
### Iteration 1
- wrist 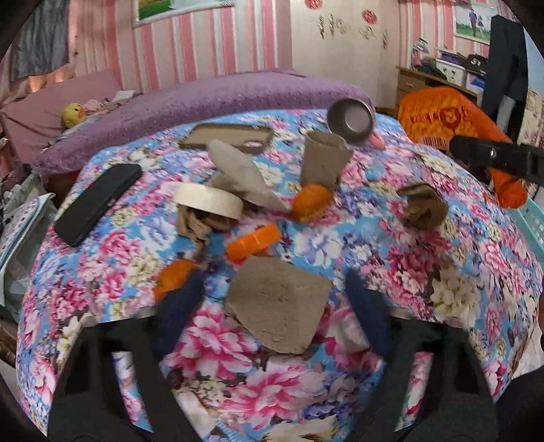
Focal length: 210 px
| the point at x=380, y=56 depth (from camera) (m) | 1.802 |
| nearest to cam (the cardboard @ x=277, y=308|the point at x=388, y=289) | cardboard @ x=277, y=308 |

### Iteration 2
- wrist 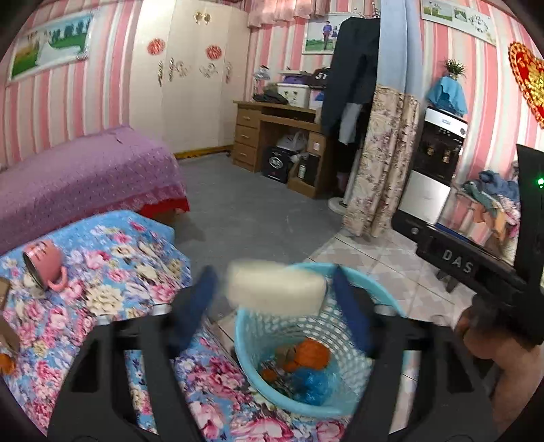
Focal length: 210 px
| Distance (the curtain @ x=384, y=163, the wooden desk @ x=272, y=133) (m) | 1.285 |
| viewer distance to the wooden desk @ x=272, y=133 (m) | 2.005 |
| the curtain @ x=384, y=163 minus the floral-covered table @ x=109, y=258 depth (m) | 0.746 |
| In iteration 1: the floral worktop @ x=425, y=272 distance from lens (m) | 0.133 |
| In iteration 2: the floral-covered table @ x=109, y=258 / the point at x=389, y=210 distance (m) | 1.359 |
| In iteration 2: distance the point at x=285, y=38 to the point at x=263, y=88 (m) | 0.758 |
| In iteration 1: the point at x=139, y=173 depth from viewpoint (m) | 0.247 |
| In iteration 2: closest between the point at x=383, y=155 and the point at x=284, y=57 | point at x=383, y=155 |
